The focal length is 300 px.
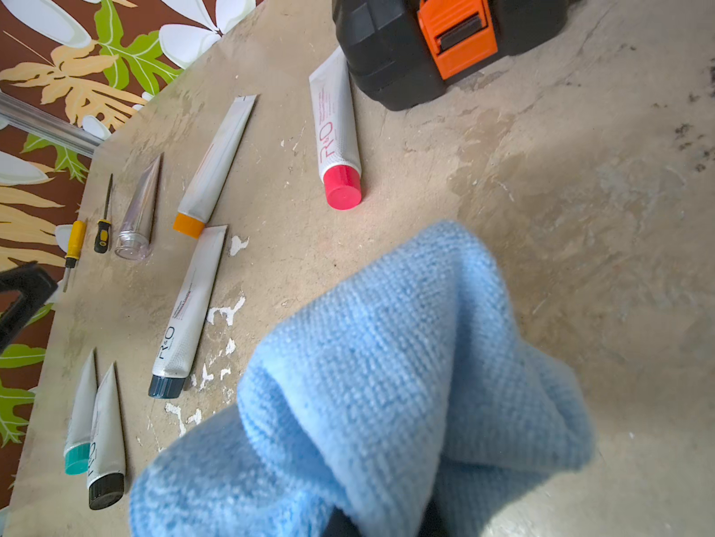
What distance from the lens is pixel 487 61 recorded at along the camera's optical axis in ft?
0.63

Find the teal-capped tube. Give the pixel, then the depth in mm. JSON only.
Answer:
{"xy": [79, 419], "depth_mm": 416}

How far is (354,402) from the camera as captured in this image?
6.5 cm

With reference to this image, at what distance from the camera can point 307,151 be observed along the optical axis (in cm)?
29.7

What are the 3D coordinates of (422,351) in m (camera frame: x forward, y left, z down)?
(0.067, -0.015, 0.017)

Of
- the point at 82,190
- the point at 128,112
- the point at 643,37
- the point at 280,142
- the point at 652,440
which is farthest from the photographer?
the point at 82,190

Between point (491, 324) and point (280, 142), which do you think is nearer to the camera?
point (491, 324)

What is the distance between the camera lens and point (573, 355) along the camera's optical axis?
0.475 ft

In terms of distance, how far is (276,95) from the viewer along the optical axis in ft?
1.15

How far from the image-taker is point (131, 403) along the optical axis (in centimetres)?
39.4

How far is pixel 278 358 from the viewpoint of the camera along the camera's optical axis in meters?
0.08

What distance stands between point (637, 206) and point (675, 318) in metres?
0.05

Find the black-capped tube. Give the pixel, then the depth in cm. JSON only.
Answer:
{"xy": [105, 432], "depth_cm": 37.8}

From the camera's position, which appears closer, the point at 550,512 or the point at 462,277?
the point at 462,277

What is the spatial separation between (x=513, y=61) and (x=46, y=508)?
76.5 cm

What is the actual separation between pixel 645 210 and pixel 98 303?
0.68 m

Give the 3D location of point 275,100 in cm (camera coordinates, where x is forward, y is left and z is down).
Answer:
(34.8, 9.2, -17.7)

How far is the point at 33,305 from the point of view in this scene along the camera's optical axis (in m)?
0.20

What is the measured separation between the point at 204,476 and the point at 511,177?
0.20m

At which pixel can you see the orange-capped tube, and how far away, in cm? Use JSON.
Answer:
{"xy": [213, 158], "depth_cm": 35.7}
